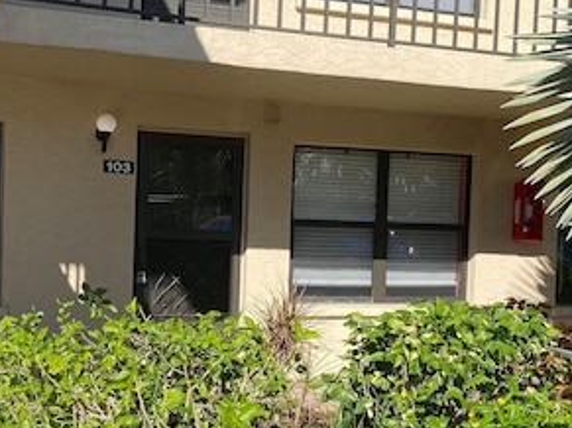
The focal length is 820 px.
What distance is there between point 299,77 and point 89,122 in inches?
84.3

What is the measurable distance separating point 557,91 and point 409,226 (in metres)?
3.85

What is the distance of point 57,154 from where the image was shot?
25.1 feet

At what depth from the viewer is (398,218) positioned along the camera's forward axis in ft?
30.4

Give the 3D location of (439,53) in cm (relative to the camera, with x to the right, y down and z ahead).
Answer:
(131, -137, 723)

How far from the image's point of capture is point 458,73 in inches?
287

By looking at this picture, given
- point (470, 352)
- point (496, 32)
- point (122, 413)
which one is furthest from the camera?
point (496, 32)

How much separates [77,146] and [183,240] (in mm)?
1423

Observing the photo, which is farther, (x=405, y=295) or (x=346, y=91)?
(x=405, y=295)

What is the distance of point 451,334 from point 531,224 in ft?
15.1

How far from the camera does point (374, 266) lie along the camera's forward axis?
9154mm

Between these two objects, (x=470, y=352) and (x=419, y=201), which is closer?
(x=470, y=352)

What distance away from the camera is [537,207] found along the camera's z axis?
9060 millimetres

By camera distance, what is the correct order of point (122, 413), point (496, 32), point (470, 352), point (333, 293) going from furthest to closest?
1. point (333, 293)
2. point (496, 32)
3. point (470, 352)
4. point (122, 413)

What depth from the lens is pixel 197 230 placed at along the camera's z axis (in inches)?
327

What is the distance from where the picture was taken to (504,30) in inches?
343

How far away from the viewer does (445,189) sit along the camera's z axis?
9519 mm

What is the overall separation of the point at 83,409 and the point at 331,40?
4.40m

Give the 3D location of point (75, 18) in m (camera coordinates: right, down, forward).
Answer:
(-1.58, -1.47, 6.15)

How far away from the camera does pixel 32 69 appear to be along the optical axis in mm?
7106

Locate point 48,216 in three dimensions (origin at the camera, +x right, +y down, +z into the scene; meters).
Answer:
(-2.24, 0.03, 7.61)

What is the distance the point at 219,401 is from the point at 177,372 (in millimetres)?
546

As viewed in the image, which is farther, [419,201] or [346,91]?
[419,201]
